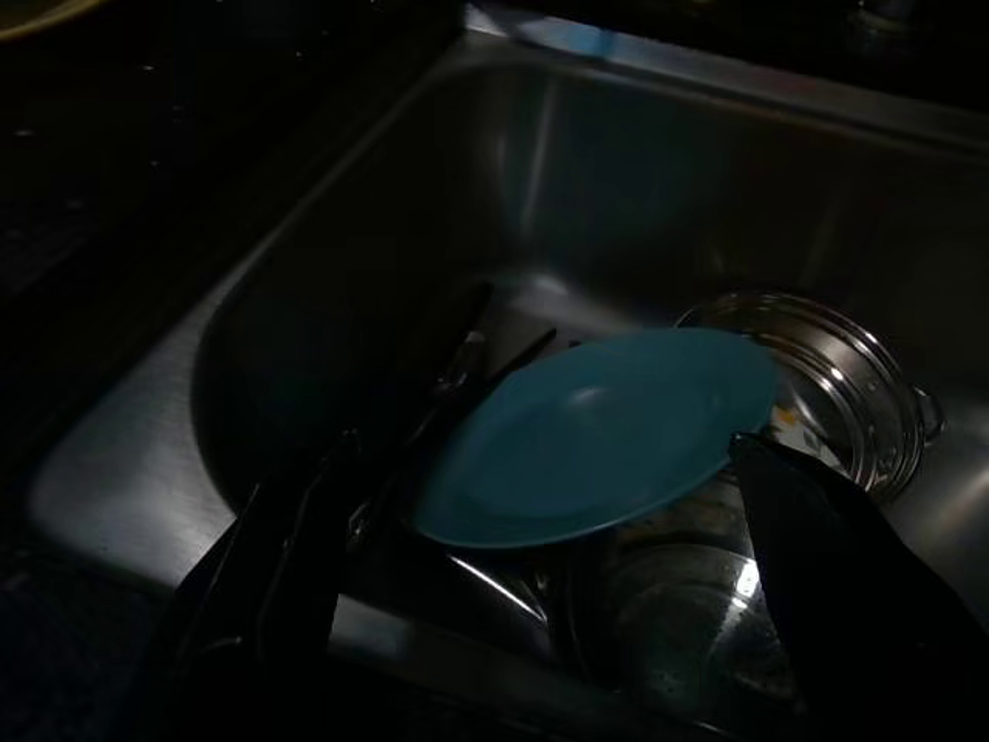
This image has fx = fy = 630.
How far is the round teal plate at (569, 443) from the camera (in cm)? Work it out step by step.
Real span ≈ 20.5 cm
Edges: (422, 493), (774, 376)
Apparent span = sqrt((774 - 422)^2 + (493 - 376)^2) = 371 px
Distance from the camera = focal length * real span / apparent span = 630 * 20.5 / 371 = 34.8 cm
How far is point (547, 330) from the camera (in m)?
0.492
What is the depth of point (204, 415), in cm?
18.1
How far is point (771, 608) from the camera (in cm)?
9.4
